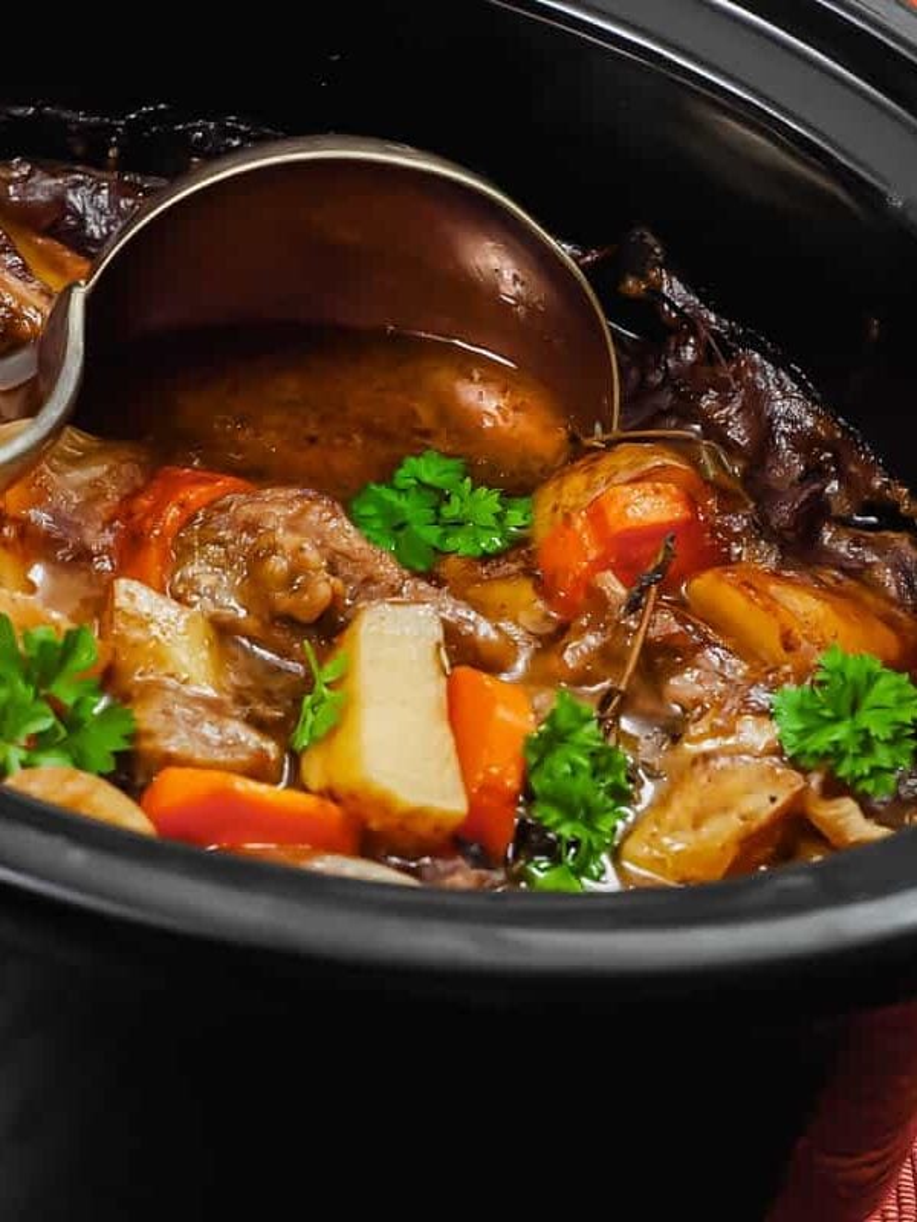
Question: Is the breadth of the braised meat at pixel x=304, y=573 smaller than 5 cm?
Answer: Yes.

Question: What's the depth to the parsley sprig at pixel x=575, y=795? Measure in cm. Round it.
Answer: Approx. 48 cm.

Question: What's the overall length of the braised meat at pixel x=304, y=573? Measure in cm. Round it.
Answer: Approx. 6 cm.

